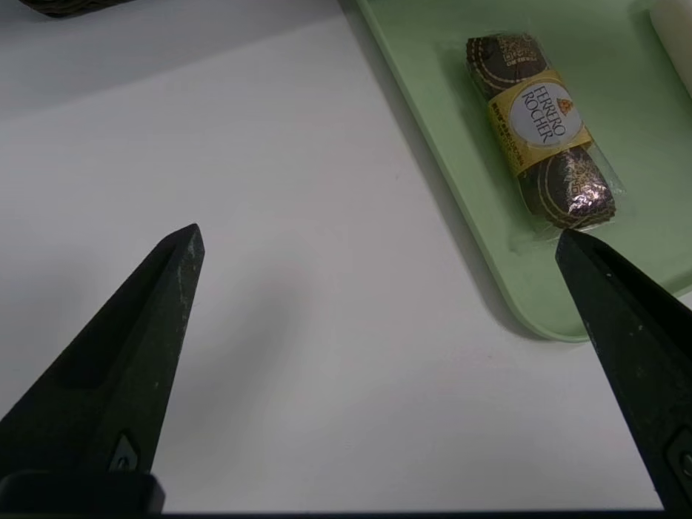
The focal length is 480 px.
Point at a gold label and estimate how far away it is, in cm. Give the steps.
Position in the image: (538, 124)
Edges: (519, 84), (552, 155)
Size in pixels = √((552 - 519)² + (155 - 84)²) = 78 px
Physical size ≈ 4.1 cm
Distance = focal length × physical size / size in pixels = 480 × 4.1 / 78 = 25.2 cm
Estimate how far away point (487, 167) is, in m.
0.265
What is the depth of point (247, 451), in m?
0.221
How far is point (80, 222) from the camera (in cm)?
23.8
